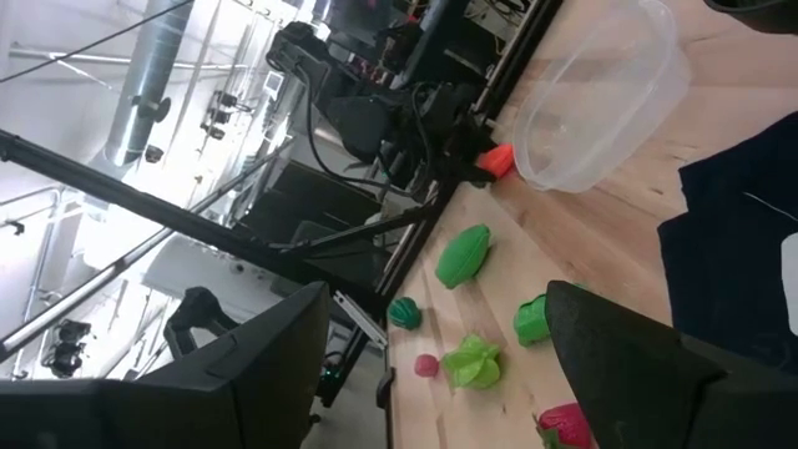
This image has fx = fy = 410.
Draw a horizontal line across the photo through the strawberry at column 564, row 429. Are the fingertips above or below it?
The fingertips appear above the strawberry at column 564, row 429 in the photo.
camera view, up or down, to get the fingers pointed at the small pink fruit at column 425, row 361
Needs to go down.
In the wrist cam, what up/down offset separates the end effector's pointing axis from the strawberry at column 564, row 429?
Jog 0.150 m down.
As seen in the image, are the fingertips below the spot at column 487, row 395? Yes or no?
No.
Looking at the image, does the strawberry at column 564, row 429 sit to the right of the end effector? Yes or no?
yes
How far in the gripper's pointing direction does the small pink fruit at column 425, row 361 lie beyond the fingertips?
0.313 m from the fingertips.
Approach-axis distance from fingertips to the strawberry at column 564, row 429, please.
About 0.095 m along the axis.
